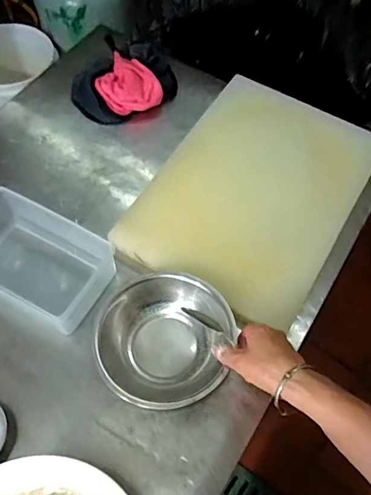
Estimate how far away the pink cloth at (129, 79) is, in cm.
73.3
